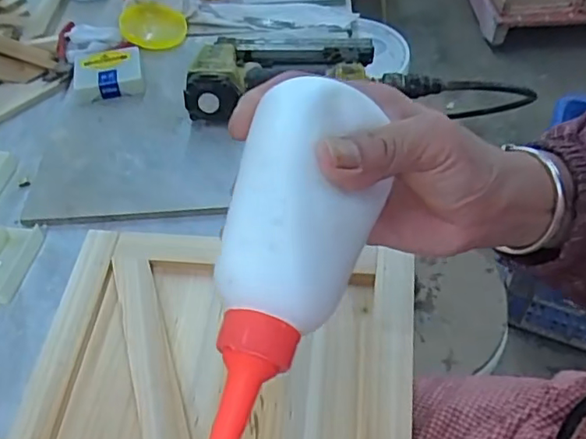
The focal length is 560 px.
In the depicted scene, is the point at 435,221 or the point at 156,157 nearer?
the point at 435,221

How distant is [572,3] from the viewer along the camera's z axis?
1798mm

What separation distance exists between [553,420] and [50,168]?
45.9cm

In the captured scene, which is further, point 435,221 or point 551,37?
point 551,37

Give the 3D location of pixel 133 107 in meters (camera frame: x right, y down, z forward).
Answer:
(-0.168, -0.118, 0.584)

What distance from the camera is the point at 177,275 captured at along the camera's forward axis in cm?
42.8

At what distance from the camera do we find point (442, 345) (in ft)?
2.720

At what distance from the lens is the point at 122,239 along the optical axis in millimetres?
440

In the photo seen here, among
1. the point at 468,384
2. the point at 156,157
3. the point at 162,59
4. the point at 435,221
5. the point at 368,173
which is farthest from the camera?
the point at 162,59

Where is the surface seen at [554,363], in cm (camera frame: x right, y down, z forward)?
(51.9, 28.6, 115.2)

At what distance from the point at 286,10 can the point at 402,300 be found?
0.472 meters

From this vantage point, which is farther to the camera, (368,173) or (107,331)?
(107,331)

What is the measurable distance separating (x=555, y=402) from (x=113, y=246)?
33.1cm

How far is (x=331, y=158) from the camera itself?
0.208m

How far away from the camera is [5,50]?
61.4 cm

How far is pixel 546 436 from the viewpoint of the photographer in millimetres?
346

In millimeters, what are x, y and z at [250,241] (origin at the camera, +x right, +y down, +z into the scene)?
(-15, 8, 202)

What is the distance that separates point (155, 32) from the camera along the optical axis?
0.656 meters

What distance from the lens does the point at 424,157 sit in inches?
8.99

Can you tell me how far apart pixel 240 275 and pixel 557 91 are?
71.66 inches

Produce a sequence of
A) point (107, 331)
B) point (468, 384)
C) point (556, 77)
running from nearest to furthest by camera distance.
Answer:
point (107, 331), point (468, 384), point (556, 77)

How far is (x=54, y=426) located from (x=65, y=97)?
0.385 meters

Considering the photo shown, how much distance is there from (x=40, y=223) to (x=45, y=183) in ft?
0.167
